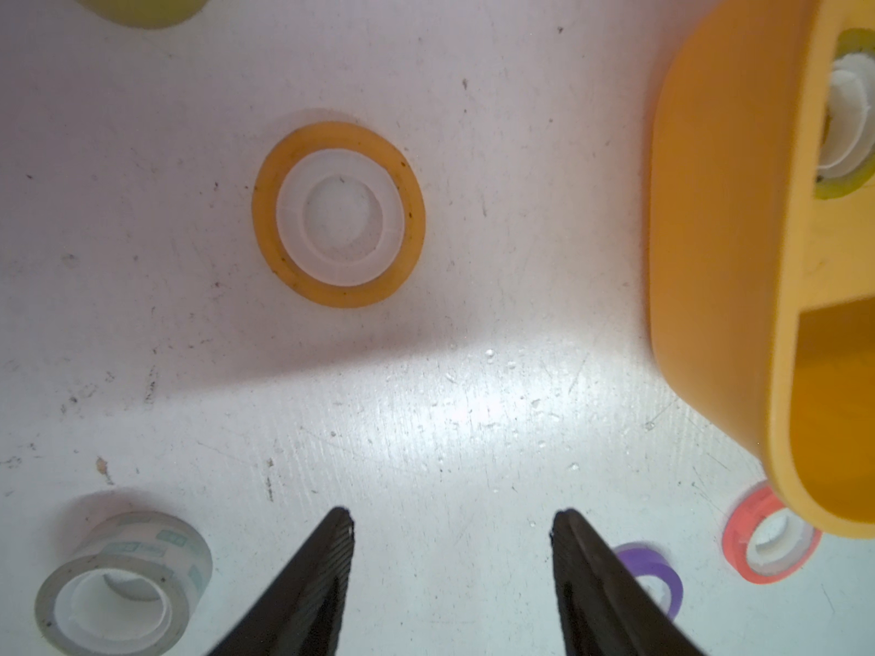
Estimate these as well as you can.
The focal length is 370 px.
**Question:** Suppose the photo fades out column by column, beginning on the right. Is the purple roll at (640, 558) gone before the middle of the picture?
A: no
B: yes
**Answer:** B: yes

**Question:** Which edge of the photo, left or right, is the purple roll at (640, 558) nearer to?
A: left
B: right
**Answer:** B: right

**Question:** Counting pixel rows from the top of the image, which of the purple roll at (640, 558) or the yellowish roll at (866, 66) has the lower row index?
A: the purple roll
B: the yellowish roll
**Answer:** B: the yellowish roll

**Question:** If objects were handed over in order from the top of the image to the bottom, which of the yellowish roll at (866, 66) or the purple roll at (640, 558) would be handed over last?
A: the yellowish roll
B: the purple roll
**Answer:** B: the purple roll

